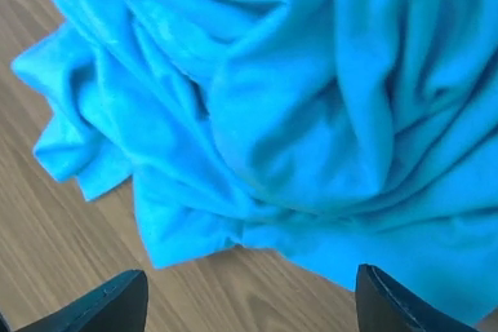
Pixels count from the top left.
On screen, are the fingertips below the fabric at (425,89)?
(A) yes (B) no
(A)
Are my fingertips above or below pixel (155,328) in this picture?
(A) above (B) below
(A)
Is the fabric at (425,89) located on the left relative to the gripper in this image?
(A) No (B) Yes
(A)
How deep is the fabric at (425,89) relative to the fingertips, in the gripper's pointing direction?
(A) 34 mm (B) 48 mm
(A)
